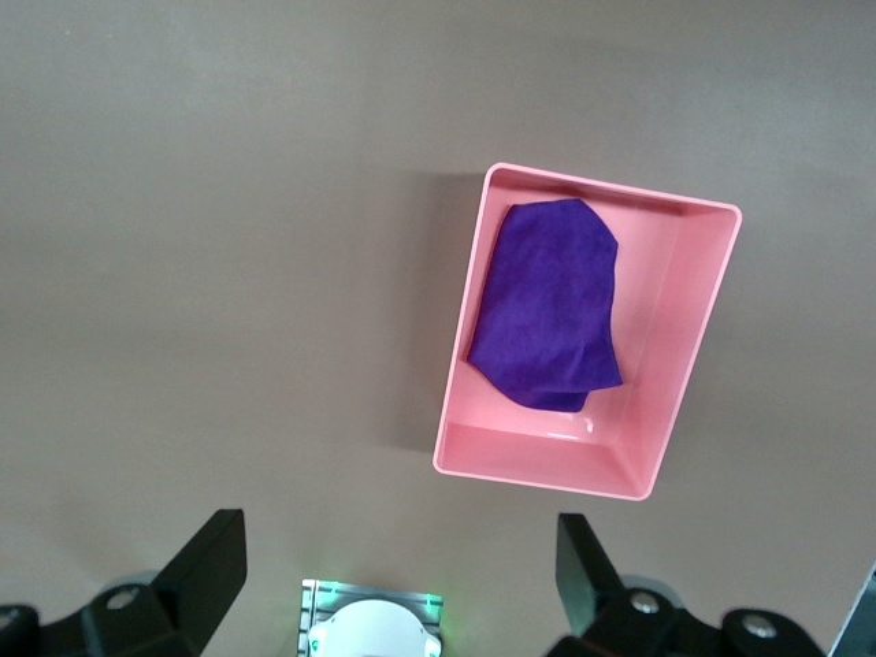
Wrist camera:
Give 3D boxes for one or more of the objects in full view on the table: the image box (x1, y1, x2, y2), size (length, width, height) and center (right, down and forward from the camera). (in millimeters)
- pink plastic bin: [434, 163, 742, 500]; [326, 238, 87]; [142, 8, 574] mm

